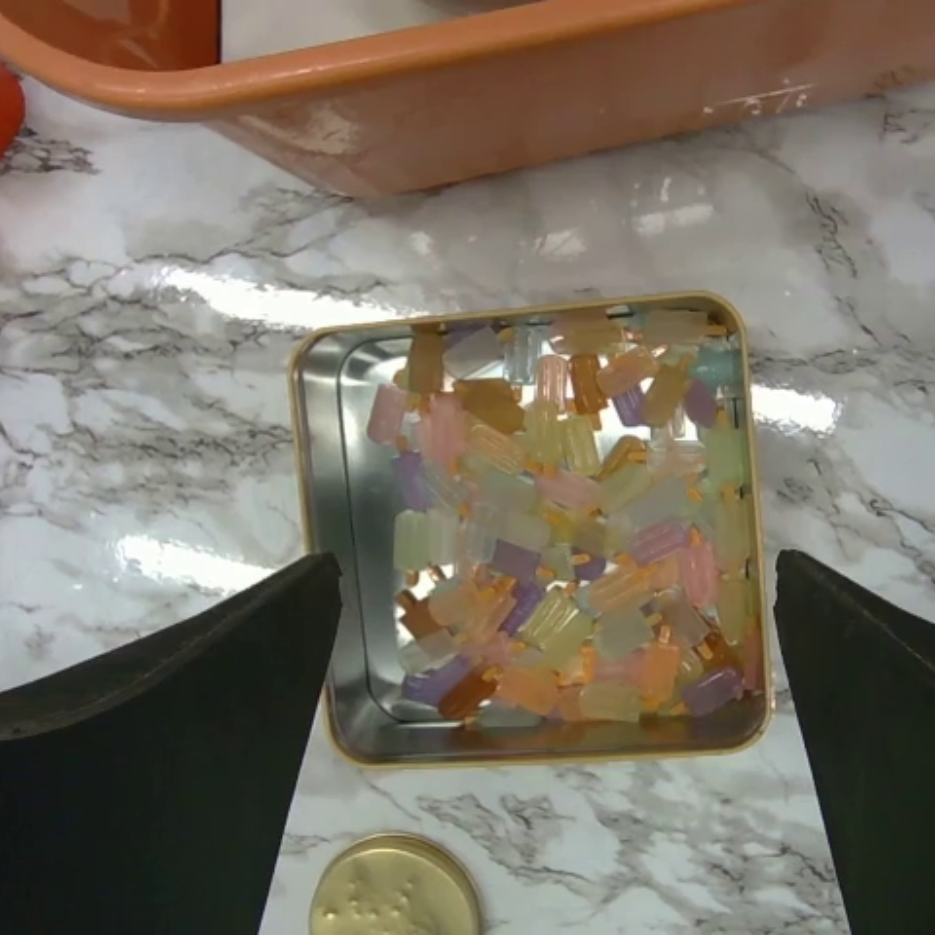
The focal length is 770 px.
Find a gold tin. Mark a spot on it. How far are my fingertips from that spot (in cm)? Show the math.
Where the fingertips would meet: at (552, 573), depth ~ 14.9 cm
Gold tin: at (394, 885), depth ~ 36.4 cm
Forward = object depth - fingertip depth = 36.4 - 14.9 = 21.5 cm
Right of the fingertips ~ -8.5 cm
Down from the fingertips ~ 17.9 cm
Total distance = sqrt(forward**2 + right**2 + down**2) = sqrt(21.5**2 + (-8.5)**2 + 17.9**2) = 29.2 cm
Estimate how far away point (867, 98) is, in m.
0.335
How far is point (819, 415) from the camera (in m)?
0.345
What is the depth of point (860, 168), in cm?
33.7
